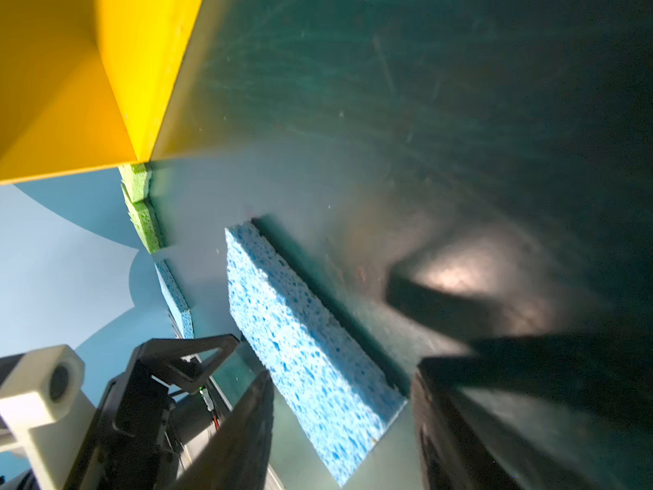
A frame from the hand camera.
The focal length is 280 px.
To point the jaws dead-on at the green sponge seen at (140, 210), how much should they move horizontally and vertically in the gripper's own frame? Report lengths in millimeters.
Left by 279 millimeters, down by 71 millimeters.
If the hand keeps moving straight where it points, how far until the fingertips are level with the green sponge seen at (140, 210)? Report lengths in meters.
Approx. 0.304 meters.
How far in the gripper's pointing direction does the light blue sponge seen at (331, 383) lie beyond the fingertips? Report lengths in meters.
Approx. 0.012 meters.
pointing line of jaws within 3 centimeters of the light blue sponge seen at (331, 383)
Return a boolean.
True
